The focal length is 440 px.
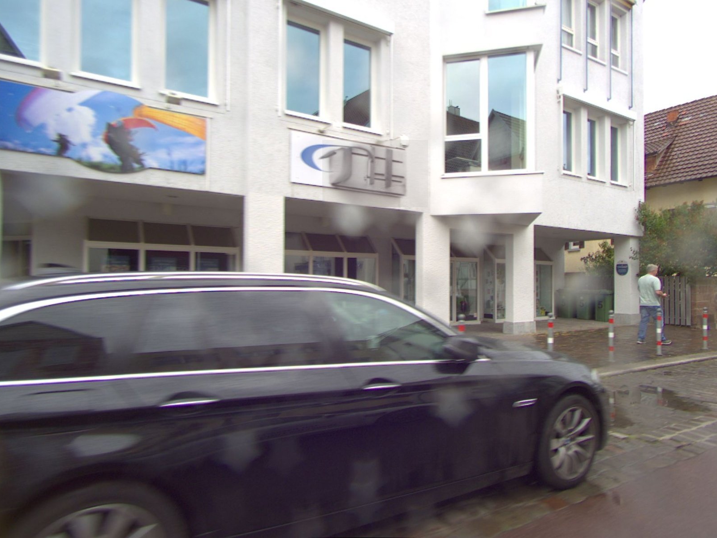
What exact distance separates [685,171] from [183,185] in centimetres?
2229

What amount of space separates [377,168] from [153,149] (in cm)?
436

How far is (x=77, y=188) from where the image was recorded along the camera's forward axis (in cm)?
871

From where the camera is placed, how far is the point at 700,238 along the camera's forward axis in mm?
13016

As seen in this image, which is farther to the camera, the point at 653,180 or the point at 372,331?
the point at 653,180

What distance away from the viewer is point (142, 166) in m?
7.37

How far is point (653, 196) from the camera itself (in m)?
22.2

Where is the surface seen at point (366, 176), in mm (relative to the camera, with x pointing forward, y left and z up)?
(9297, -162, 1867)

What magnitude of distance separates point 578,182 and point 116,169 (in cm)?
1214

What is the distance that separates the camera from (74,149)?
688 cm

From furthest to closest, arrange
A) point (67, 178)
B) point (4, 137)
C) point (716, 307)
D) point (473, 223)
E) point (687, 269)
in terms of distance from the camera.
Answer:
point (716, 307) → point (687, 269) → point (473, 223) → point (67, 178) → point (4, 137)

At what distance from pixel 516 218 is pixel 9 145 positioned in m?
10.5

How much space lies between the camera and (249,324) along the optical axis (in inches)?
132

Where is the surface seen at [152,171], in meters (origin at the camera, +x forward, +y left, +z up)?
(7.44, 3.45, 1.56)

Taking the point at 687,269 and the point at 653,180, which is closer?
the point at 687,269

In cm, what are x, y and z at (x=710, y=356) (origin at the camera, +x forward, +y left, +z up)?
(893, -721, -171)

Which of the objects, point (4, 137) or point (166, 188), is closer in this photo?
point (4, 137)

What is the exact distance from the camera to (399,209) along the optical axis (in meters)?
10.6

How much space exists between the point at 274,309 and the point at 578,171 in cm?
1320

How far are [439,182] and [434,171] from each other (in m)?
0.29

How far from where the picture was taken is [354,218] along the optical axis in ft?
40.0

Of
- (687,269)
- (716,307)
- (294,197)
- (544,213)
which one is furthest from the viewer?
(716,307)

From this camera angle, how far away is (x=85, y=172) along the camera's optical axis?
7.01m
